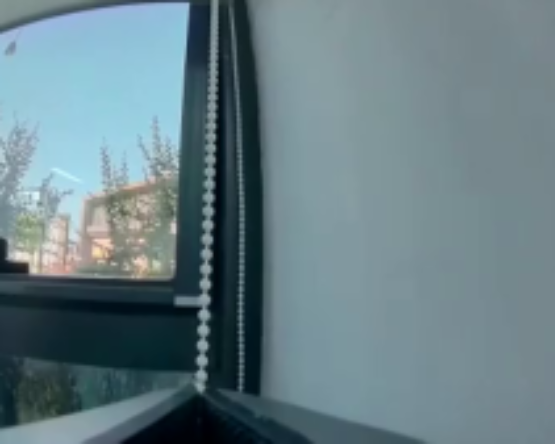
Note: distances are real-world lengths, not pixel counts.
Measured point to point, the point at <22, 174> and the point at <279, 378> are 0.486m apart.
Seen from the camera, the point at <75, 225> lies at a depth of 0.295m.
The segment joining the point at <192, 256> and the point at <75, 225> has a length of 0.226m.
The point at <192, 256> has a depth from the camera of 0.235m.
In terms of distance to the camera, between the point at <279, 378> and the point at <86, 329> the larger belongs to the point at <86, 329>.
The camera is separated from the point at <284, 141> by 0.194m.
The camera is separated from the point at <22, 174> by 0.282m.
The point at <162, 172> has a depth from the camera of 0.346m.
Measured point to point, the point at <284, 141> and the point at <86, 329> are 0.263m apart.
